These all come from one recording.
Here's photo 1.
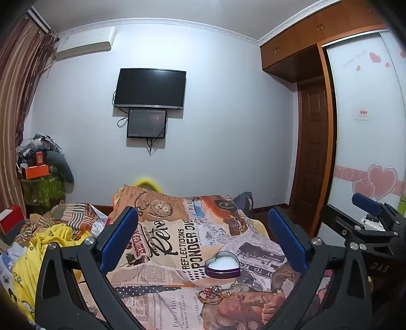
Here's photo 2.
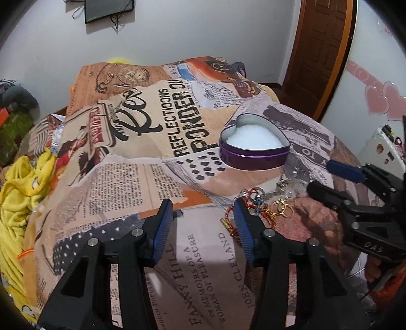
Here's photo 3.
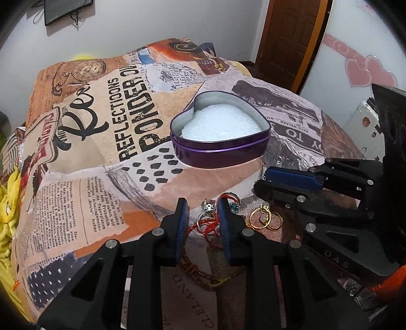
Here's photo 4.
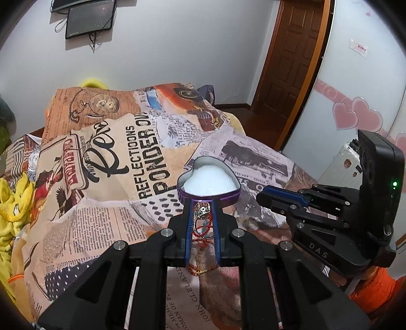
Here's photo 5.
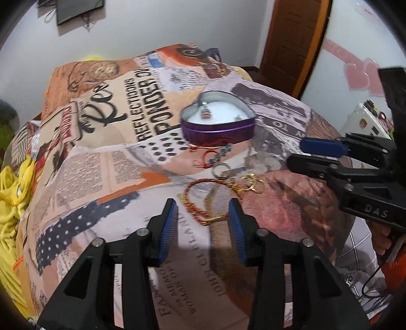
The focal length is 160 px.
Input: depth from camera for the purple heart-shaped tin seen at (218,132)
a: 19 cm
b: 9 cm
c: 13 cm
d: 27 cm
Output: a
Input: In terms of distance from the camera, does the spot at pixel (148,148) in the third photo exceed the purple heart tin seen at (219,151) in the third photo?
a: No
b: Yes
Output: b
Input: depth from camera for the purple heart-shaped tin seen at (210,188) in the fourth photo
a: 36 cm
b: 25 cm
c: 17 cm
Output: b
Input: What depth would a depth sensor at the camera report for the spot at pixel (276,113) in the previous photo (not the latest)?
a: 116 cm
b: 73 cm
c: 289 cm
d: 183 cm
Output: d
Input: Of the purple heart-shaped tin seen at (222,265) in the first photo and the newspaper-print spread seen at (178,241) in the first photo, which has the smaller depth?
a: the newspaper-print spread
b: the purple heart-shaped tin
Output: b
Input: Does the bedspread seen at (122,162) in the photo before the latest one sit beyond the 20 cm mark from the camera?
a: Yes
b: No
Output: a
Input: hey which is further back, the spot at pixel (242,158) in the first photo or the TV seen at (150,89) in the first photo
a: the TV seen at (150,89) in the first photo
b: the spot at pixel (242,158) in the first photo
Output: b
